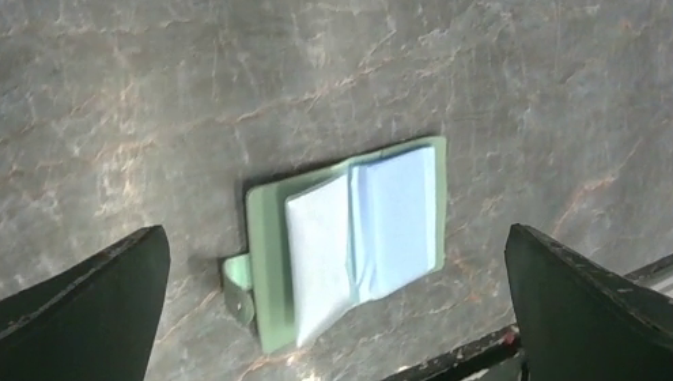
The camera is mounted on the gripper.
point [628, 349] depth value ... 9 cm
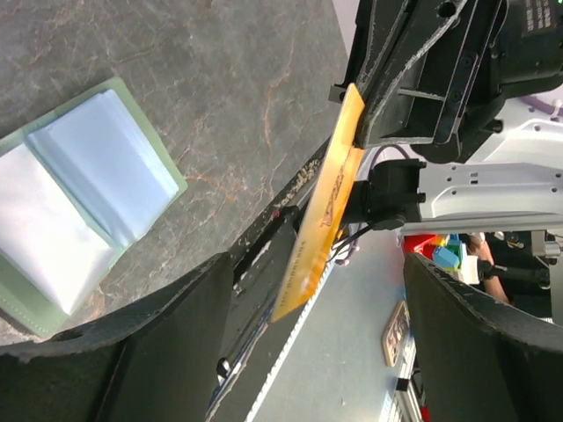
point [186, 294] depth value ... 10 cm
